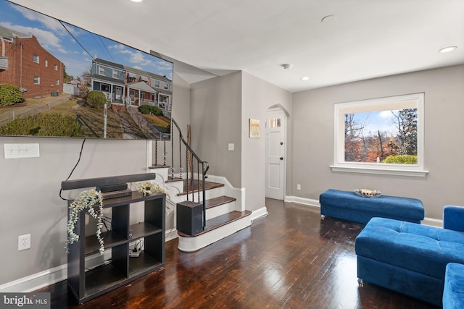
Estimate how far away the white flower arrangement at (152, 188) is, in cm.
235.2
